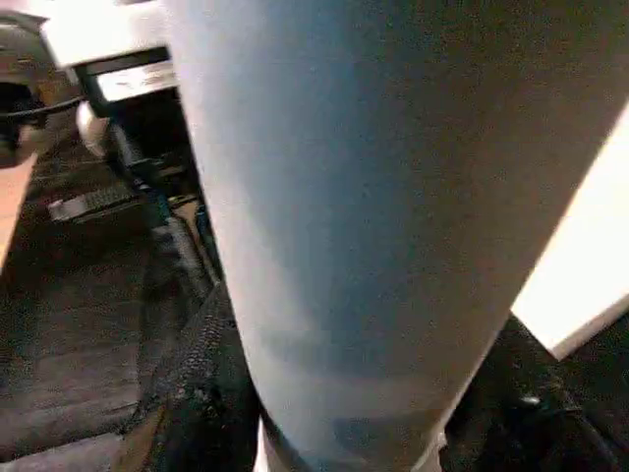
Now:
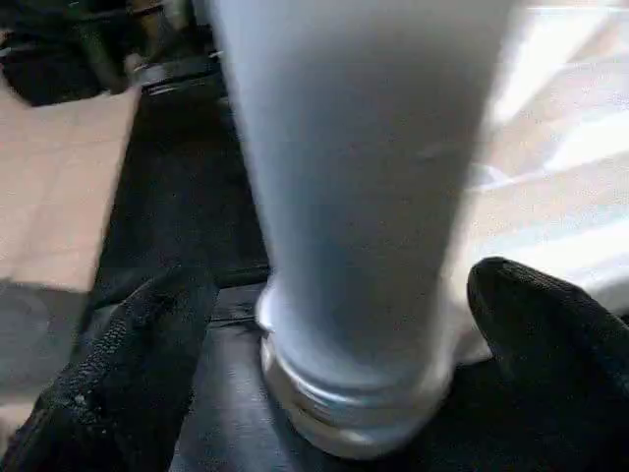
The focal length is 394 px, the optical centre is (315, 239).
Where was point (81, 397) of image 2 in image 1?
on the gripper
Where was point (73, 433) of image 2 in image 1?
on the gripper
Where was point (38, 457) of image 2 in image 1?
on the gripper
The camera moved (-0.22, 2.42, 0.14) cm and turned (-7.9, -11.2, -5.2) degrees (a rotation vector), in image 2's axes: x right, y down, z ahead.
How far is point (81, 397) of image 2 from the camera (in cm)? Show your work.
Same point in image 1: it moves with the camera, so can't triangulate
Depth by eye ~ 5.5 cm
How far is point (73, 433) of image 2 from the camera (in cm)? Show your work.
Same point in image 1: it moves with the camera, so can't triangulate
Depth by eye ~ 5.3 cm
